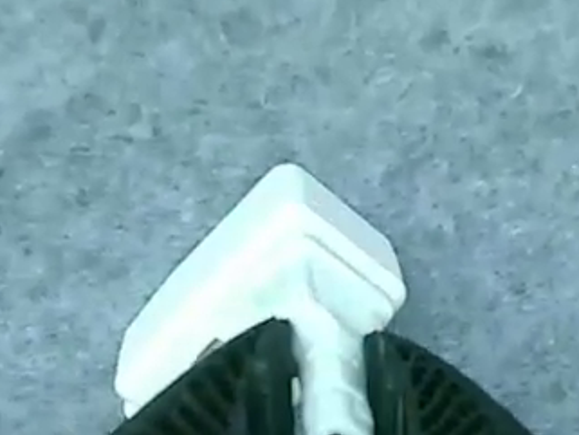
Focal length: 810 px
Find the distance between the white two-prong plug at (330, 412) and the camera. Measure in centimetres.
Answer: 11.9 cm
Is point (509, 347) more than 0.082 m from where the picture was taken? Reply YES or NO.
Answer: YES
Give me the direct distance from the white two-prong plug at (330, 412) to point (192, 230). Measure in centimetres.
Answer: 3.4 cm
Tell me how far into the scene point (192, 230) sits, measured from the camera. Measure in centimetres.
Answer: 11.2 cm
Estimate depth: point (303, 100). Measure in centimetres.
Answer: 10.4 cm
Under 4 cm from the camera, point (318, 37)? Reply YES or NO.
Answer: NO
